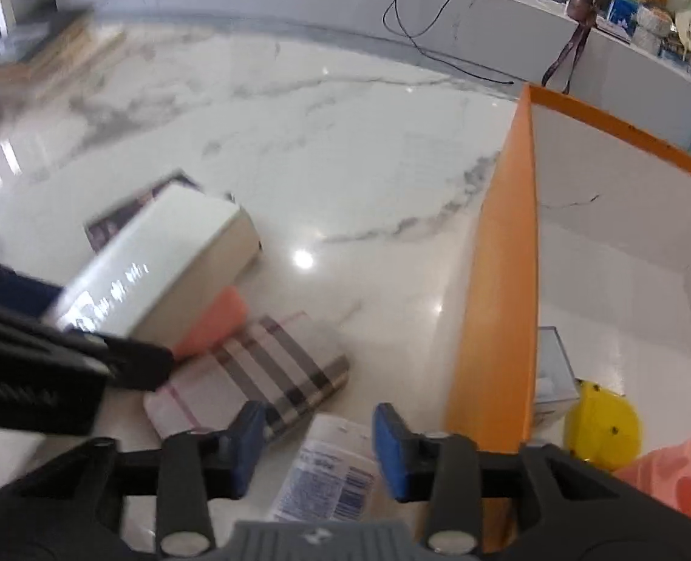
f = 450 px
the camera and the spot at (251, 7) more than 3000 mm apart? Nope.
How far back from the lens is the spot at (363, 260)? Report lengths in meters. About 0.308 m.
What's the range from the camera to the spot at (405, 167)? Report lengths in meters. About 0.379 m.
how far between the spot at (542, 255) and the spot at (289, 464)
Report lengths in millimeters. About 235 mm.
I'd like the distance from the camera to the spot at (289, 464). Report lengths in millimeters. About 218 mm.
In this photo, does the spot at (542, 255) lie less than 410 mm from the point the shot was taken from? Yep.
